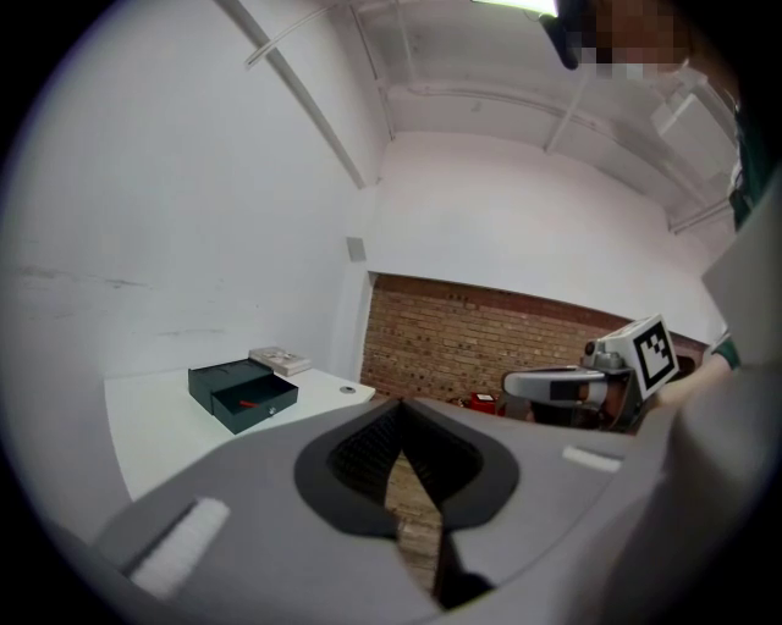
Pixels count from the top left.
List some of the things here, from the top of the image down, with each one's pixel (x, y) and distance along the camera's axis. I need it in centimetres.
1. white book: [284, 363]; 72.1 cm
2. red box: [484, 407]; 119.8 cm

